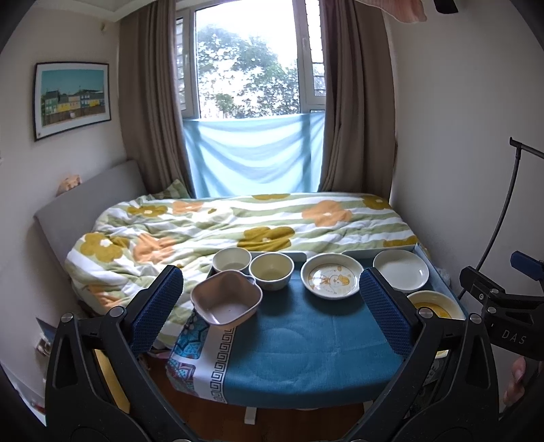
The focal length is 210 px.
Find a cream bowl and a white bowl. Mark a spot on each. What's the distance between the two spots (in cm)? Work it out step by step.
Cream bowl: pixel (271, 270), depth ≈ 56.0 cm
White bowl: pixel (403, 269), depth ≈ 51.3 cm
Gap across the image ≈ 38.9 cm
Depth gap = 56.0 - 51.3 = 4.7 cm
Distance = √(gap across the image² + depth gap²) = √(38.9² + 4.7²) = 39.2 cm
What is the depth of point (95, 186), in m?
1.041
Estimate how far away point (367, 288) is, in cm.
10.3
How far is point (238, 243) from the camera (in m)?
1.015
